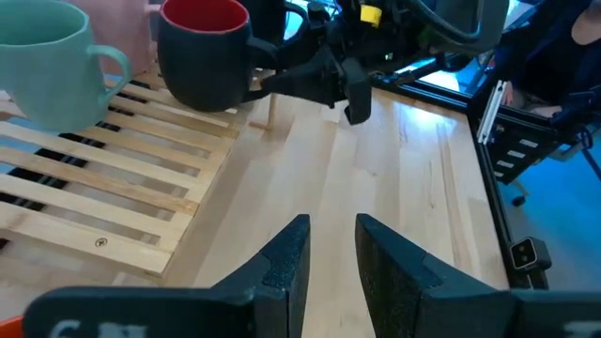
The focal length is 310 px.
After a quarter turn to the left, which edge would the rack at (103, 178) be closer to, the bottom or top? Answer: bottom
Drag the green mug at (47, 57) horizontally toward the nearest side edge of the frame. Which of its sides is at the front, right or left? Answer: left
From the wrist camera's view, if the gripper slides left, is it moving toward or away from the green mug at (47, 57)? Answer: toward
